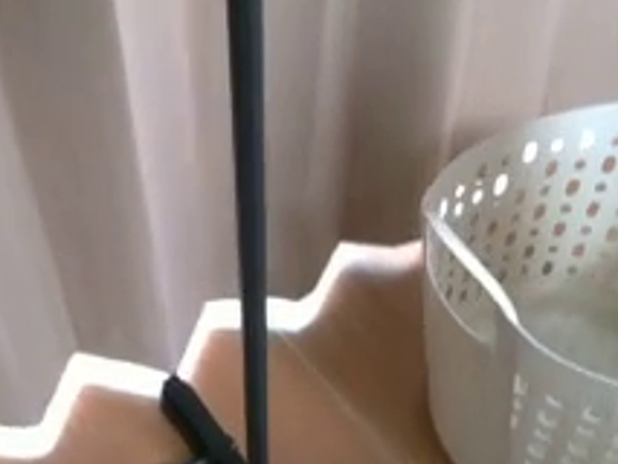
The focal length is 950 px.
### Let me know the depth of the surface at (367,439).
115 cm.

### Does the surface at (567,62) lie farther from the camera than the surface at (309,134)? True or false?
True.

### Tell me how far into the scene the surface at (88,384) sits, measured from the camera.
119 cm.

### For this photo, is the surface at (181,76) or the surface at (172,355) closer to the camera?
The surface at (181,76).

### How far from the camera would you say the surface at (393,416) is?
118 cm.

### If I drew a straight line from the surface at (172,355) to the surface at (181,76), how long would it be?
37 cm.

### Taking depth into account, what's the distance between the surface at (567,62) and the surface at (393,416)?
55 cm.

